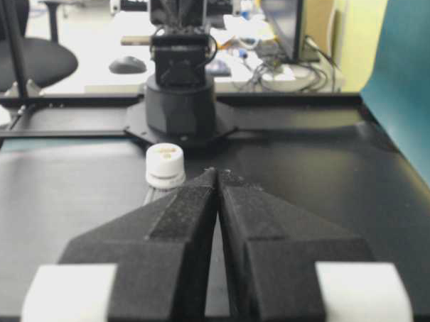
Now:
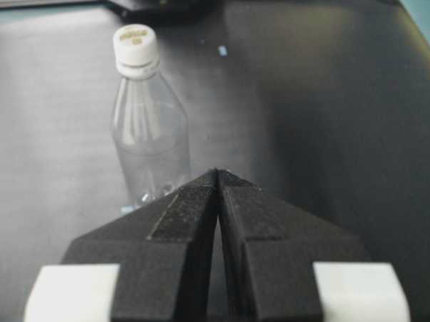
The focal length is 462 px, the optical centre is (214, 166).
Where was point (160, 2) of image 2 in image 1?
[182, 139]
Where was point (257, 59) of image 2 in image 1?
[268, 192]
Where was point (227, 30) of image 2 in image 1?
[240, 166]
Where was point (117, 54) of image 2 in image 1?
[147, 167]
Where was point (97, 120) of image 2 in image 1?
hidden
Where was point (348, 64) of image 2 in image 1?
[353, 200]
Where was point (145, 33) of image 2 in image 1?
[174, 150]
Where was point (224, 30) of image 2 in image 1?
[238, 165]
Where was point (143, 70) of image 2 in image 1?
[169, 181]
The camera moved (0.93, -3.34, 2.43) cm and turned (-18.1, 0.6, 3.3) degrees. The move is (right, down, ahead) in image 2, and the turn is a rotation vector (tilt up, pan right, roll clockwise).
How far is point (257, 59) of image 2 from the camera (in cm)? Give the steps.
Match in image 1: (268, 192)
Lens distortion: small
With the camera's turn undone = (268, 192) rotated by (18.1, -0.6, -3.3) degrees = (262, 40)
Shift in y = 40 - 59 = -19 px
Pixels from centre = 40 - 166 = -126 px
Depth = (focal length × move down - pixels from centre × move ahead) / shift = (462 × (-3.34) - (-126) × 2.43) / (-19) = (-1543.08 - (-306.18)) / (-19) = -1236.9 / (-19) = 65.1 cm
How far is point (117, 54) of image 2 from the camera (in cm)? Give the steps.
Match in image 1: (147, 167)
Lens distortion: small
With the camera's turn undone = (147, 167) rotated by (18.1, -0.6, -3.3) degrees = (134, 20)
Shift in y = 20 - 54 = -34 px
Pixels from centre = 20 - 166 = -146 px
Depth = (focal length × move down - pixels from centre × move ahead) / shift = (462 × (-3.34) - (-146) × 2.43) / (-34) = (-1543.08 - (-354.78)) / (-34) = -1188.3 / (-34) = 34.9 cm
